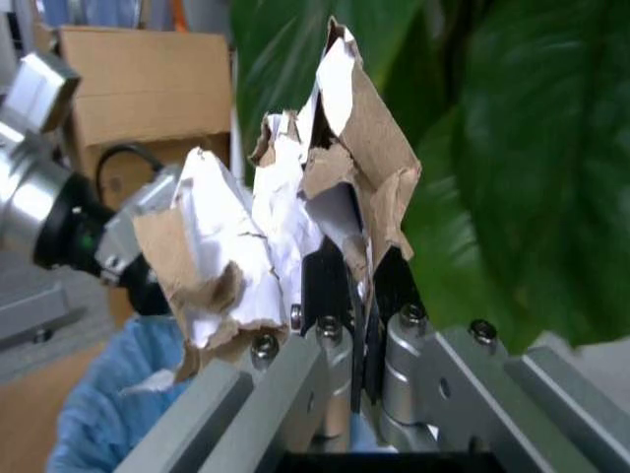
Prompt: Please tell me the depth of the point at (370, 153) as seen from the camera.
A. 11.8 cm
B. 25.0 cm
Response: A.

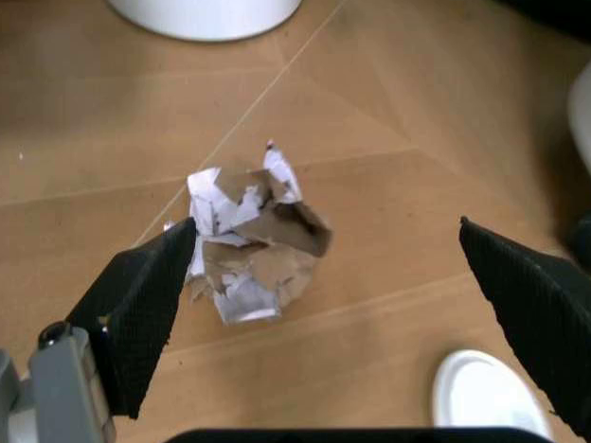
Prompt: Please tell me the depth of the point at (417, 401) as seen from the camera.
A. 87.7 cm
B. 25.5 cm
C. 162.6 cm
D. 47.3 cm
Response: B.

